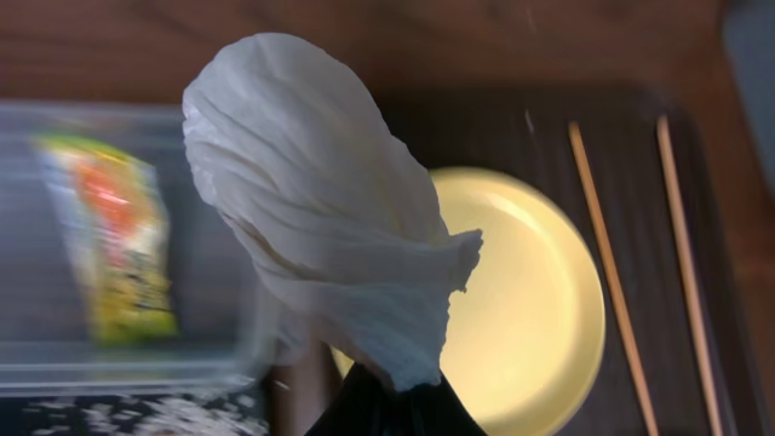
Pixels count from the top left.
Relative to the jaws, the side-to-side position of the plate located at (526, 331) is 9.7 cm to the right.
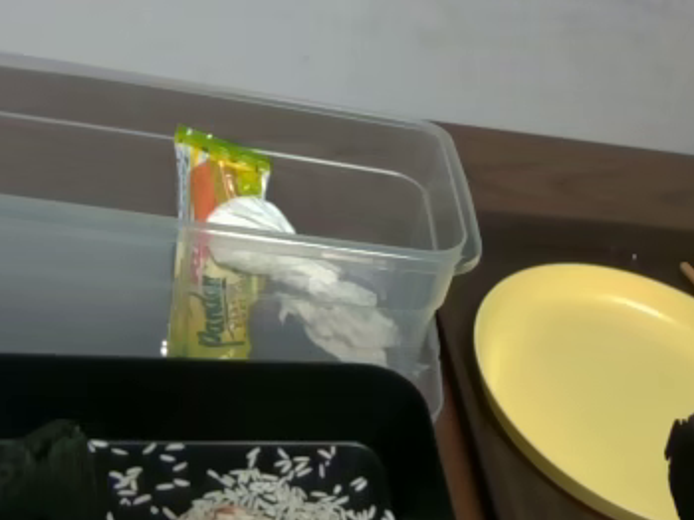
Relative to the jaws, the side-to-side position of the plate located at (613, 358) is 13.6 cm to the right.
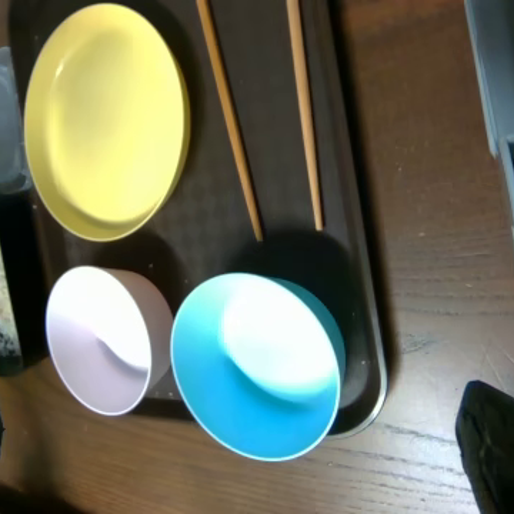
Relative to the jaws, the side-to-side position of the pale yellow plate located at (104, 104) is 9.7 cm to the left.
